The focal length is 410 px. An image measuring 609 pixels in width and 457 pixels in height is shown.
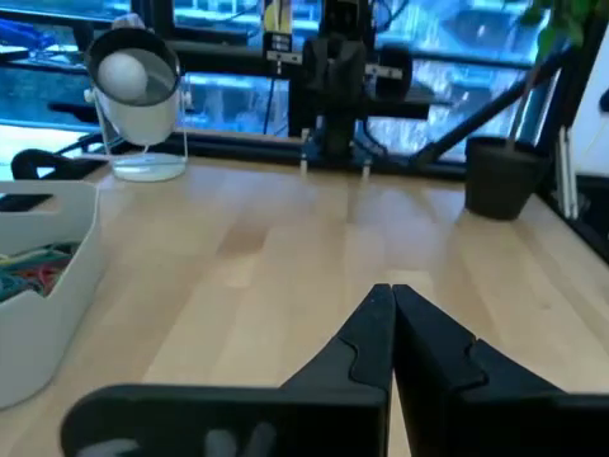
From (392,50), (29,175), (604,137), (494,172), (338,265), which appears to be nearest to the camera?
(338,265)

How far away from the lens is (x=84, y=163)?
0.633 m

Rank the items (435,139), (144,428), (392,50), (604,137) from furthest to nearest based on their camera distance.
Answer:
(604,137) → (435,139) → (392,50) → (144,428)

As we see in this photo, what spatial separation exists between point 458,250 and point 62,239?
428 mm

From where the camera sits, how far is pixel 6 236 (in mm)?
407

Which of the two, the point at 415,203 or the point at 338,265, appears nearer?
the point at 338,265

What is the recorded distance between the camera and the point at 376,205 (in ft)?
1.956

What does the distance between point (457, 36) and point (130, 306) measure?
187.4 centimetres

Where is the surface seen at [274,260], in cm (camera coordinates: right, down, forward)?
(-3.1, 3.5, 45.0)

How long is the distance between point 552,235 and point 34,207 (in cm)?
63.5

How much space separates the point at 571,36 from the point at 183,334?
548 millimetres

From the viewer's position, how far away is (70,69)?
1967 mm

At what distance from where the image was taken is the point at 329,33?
523 mm

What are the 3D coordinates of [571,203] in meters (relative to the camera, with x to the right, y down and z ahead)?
(0.427, -0.040, 0.618)

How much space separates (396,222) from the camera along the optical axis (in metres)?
0.548

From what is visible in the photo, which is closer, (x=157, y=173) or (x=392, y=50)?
(x=392, y=50)

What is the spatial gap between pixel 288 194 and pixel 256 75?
0.530 meters

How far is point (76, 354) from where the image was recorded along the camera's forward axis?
31.7 cm

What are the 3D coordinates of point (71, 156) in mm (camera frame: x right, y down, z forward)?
(-336, -104, 625)

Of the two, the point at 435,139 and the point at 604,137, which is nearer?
the point at 435,139

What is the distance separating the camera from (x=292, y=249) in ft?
1.547

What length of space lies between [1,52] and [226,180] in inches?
76.92

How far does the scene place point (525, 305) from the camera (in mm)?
396
